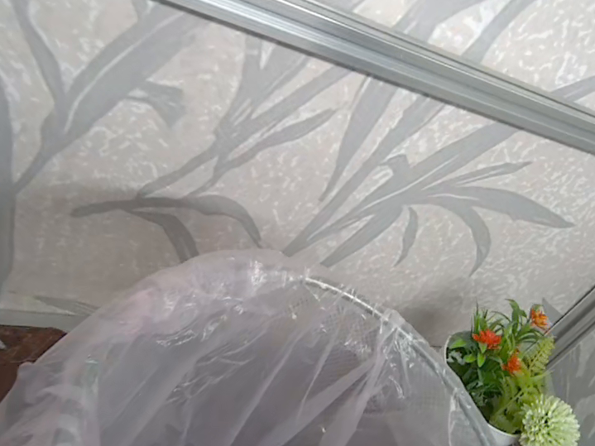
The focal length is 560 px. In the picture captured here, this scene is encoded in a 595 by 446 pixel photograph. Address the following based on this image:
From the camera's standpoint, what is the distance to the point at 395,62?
457mm

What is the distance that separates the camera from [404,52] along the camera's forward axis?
451mm

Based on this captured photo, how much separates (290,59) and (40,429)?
1.090 feet

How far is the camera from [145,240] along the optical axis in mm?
585

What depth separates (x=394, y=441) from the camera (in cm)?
39.6

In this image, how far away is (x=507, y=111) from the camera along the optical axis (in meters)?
0.513

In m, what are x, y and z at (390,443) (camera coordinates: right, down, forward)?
(0.066, 0.145, 0.399)

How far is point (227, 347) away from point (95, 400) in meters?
0.123

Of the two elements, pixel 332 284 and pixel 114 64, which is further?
pixel 114 64

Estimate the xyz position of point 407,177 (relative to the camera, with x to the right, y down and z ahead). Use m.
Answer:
(0.122, -0.047, 0.610)

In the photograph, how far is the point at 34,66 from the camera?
434mm

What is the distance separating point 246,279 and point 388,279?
40.1cm

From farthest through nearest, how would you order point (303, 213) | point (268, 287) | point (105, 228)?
point (303, 213)
point (105, 228)
point (268, 287)

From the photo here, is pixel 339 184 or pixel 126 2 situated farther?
pixel 339 184

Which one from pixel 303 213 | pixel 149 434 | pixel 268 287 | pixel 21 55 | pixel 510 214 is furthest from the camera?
pixel 510 214

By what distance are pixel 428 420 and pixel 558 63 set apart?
0.360m

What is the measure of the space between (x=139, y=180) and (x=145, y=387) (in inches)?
9.38

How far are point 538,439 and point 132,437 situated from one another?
42.5 cm

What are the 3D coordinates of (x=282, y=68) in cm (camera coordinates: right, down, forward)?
(-1.2, -12.7, 48.3)

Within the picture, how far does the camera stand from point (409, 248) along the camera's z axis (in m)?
0.694

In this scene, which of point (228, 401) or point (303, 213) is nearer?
point (228, 401)

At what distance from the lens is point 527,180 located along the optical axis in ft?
2.147

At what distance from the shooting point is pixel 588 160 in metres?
0.656
